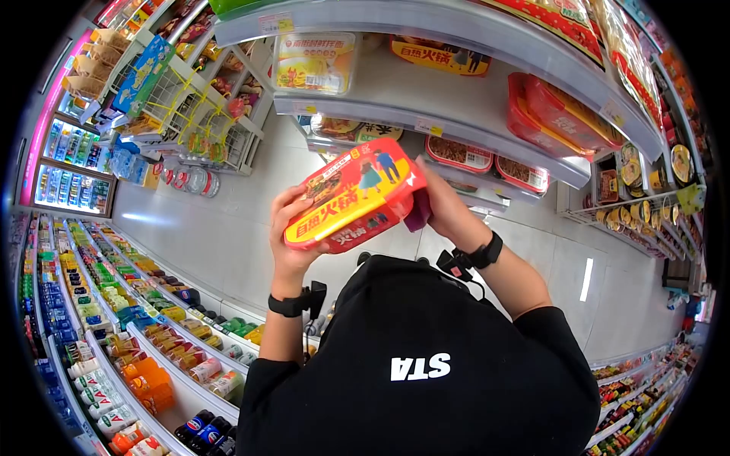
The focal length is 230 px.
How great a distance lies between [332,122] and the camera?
51.9cm

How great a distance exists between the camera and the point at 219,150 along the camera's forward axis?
1061 mm

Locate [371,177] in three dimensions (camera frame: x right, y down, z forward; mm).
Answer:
(8, -66, 289)

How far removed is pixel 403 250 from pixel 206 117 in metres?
1.398

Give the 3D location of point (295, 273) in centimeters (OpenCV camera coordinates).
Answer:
(-10.8, 6.7, 34.3)

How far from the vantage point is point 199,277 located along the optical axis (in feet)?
4.738

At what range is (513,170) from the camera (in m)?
0.466

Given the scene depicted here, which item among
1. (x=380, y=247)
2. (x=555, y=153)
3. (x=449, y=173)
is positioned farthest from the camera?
(x=380, y=247)

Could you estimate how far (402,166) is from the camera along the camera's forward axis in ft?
0.900

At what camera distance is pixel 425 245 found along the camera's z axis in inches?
54.33

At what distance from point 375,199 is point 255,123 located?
1.587 m

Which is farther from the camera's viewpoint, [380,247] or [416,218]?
[380,247]

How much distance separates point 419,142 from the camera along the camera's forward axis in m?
0.572

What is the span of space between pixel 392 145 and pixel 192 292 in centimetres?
172.0

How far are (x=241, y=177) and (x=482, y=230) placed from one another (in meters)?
1.676

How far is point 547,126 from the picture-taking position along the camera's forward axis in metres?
0.250

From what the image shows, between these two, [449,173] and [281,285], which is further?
[449,173]

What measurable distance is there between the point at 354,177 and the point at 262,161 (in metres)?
1.542

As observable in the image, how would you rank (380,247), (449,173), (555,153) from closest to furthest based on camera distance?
(555,153), (449,173), (380,247)

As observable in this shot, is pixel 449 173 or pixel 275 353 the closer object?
pixel 275 353

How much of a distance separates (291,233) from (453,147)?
40.3 centimetres

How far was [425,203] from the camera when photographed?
1.089 feet

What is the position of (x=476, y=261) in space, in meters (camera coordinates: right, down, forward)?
(0.170, 0.049, 0.329)
